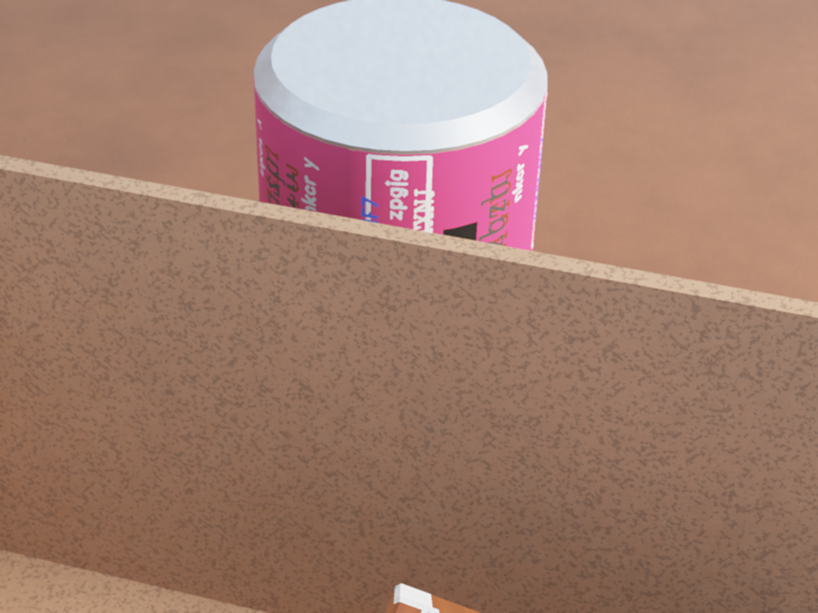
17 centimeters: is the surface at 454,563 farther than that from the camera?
yes
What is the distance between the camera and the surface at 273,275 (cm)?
30.3 centimeters
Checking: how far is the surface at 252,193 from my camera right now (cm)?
51.4 centimeters
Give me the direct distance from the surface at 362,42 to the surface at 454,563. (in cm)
11.9 centimeters
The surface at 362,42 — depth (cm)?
34.6 centimeters
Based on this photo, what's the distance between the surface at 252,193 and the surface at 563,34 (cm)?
16.3 centimeters
